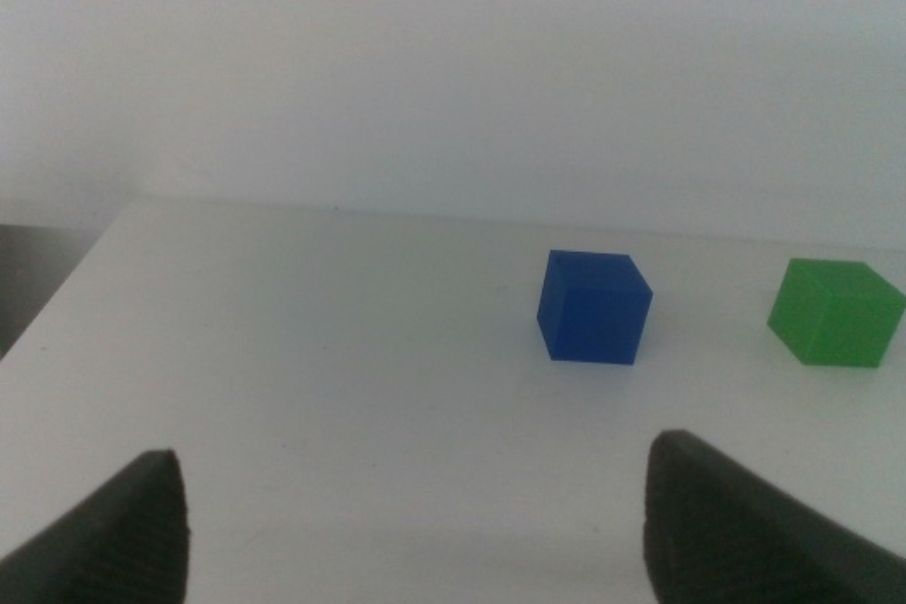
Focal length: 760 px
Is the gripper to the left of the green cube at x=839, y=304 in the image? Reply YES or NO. YES
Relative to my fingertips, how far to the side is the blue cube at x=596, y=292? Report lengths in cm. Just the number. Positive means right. 11
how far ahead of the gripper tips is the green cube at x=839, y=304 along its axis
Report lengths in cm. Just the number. 32
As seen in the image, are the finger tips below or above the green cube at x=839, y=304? below
